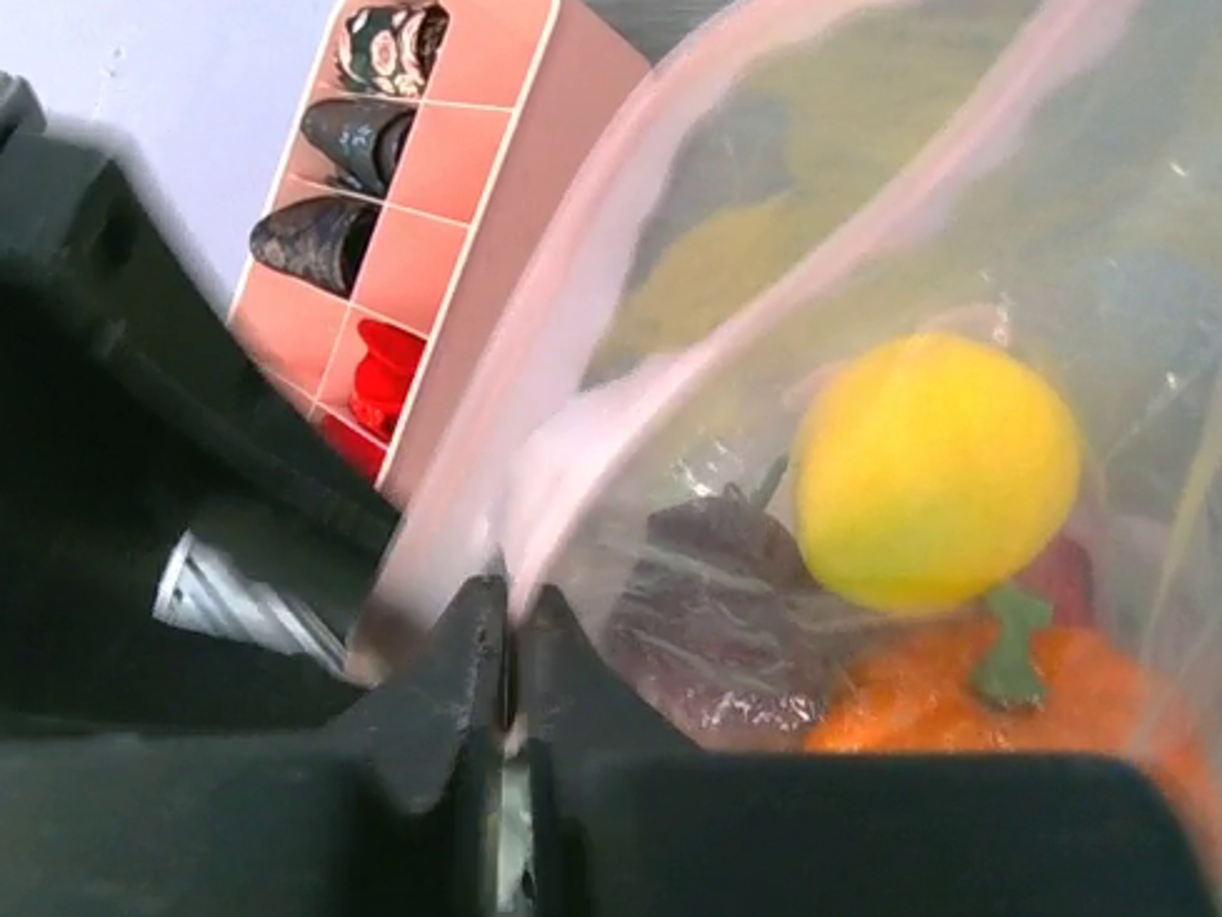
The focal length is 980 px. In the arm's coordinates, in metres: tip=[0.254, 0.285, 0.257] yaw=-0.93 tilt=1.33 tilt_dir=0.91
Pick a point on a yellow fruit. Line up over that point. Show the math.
Yellow fruit: pixel (935, 453)
Where the gripper would land: (512, 609)
Gap right in the image ≈ 0.036 m
Gap up in the image ≈ 0.034 m
Image right, in the arm's axes = (cos(yaw), sin(yaw)) = (cos(-0.93), sin(-0.93)) = (0.598, -0.802)
Image up, in the arm's axes = (-sin(yaw), cos(yaw)) = (0.802, 0.598)
Move = gap right × image right + gap up × image up = 0.036 × (0.598, -0.802) + 0.034 × (0.802, 0.598) = (0.049, -0.009) m
New position = tip + move = (0.254, 0.285) + (0.049, -0.009) = (0.303, 0.276) m
Distance to move = √(0.049² + (-0.009)²) = 0.050 m
Lined up already (within 0.02 m)? 0.050 ≥ 0.02, so no
